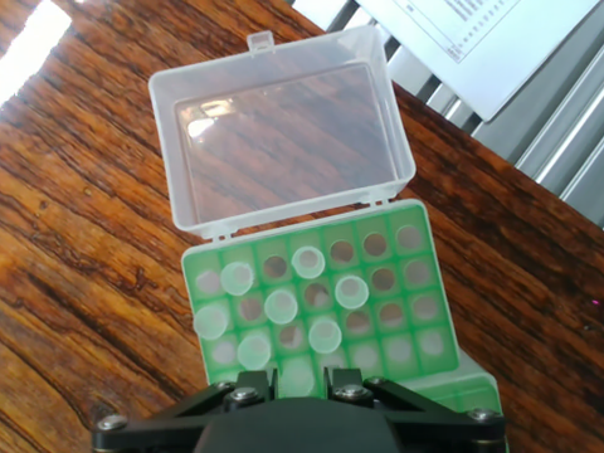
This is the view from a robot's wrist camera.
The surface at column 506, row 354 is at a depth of 411 millimeters.
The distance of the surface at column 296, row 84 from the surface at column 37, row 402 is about 294 millimeters.
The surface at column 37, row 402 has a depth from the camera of 418 millimeters.
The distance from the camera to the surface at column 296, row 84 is 346 millimeters.
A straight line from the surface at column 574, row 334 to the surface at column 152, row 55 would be 363 millimeters long.
